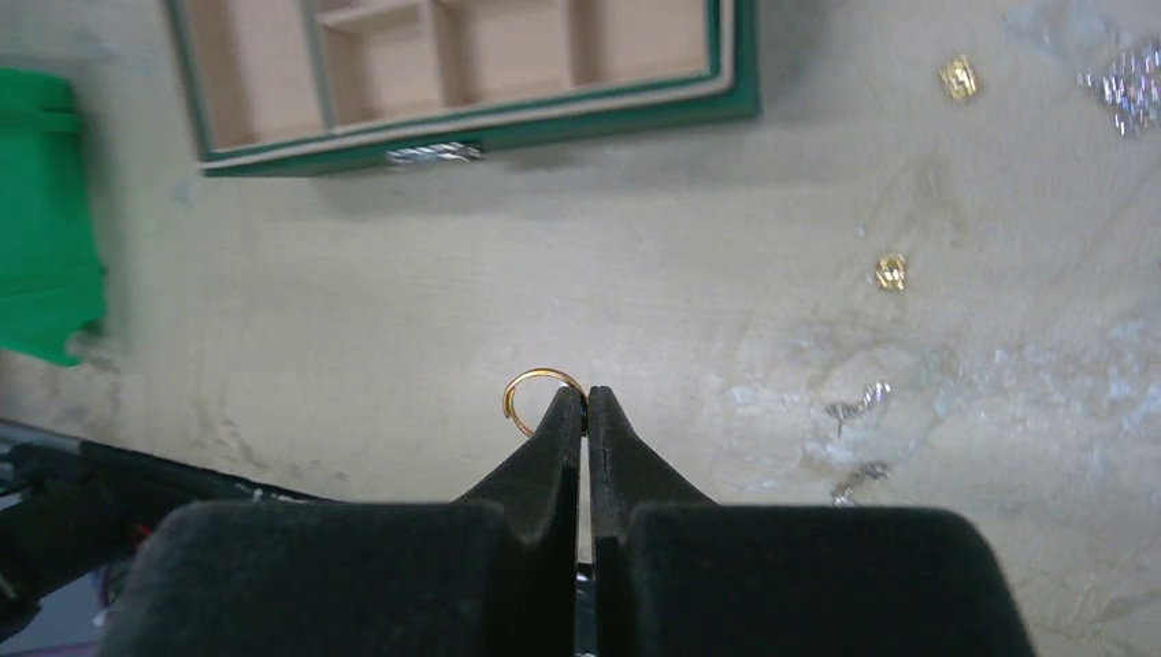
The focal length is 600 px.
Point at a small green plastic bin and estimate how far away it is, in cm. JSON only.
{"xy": [49, 266], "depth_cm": 34.7}
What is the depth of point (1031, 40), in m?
0.195
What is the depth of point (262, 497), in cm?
37.7
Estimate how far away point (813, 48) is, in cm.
21.6
